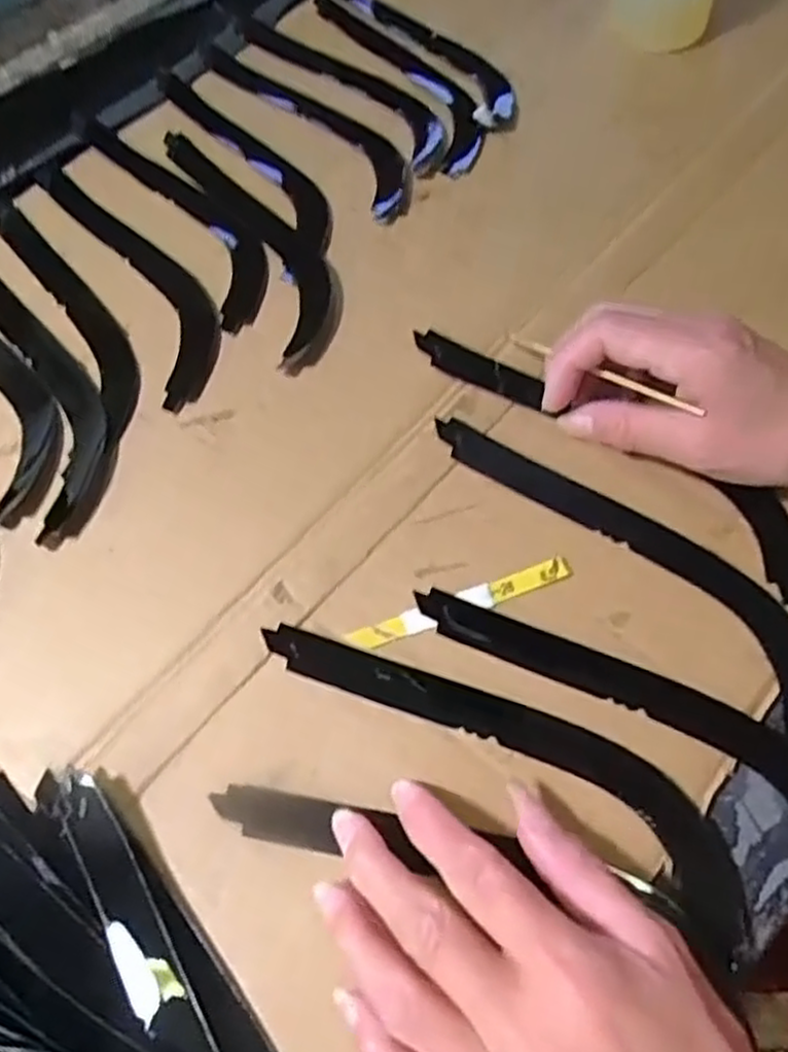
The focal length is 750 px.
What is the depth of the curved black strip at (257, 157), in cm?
44.4
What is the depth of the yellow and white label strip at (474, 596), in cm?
31.2
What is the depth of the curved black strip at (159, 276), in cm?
40.6
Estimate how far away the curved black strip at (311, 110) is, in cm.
45.4
